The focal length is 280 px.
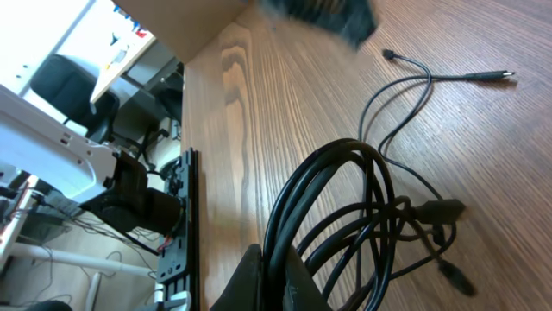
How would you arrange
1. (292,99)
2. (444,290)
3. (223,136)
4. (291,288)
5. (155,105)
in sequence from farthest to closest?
(155,105) > (223,136) > (292,99) > (444,290) > (291,288)

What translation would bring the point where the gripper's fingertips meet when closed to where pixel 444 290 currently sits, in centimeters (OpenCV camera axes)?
(14.0, 7.6, 13.1)

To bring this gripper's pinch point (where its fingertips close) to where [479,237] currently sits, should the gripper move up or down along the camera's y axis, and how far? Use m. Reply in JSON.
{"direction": "down", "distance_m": 0.032}

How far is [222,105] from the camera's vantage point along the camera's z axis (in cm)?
59.2

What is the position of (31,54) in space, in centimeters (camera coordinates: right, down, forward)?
(-203.5, -84.3, 233.2)

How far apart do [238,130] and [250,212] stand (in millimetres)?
172

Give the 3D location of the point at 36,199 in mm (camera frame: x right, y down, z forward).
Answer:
(-1172, 218, 1371)

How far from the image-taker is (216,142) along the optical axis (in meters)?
0.540

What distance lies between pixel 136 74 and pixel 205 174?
2343 millimetres

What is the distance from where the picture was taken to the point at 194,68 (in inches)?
31.03

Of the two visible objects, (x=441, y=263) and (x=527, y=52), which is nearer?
(x=441, y=263)

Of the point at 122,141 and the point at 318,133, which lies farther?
the point at 122,141

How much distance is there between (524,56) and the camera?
0.879 feet

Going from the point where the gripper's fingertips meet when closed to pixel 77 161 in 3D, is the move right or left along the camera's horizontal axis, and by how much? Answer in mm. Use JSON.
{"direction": "left", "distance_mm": 224}

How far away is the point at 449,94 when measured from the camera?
29.6 cm

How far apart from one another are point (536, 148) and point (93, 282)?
2.604m

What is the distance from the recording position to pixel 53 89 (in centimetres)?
232.6

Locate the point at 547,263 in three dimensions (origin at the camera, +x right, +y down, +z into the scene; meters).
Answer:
(0.195, 0.077, 0.198)

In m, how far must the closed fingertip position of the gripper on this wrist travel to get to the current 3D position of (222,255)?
0.327

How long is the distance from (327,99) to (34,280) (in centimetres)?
363.6

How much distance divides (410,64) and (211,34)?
61.5cm

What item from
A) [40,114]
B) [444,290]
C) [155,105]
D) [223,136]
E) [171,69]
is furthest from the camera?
[155,105]

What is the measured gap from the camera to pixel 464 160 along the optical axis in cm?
25.9

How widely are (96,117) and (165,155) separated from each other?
656mm

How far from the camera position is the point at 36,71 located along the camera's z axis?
7.672 ft

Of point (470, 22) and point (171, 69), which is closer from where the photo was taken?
point (470, 22)

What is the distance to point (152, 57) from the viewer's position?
2371 millimetres
